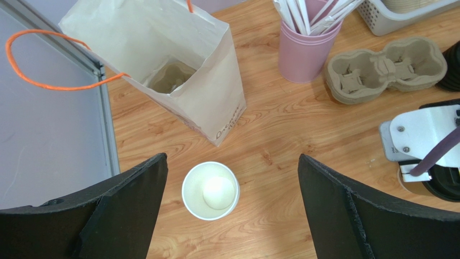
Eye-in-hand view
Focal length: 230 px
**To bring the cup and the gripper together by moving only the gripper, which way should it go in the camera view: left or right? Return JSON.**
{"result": "left"}

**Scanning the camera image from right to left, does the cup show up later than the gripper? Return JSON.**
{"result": "yes"}

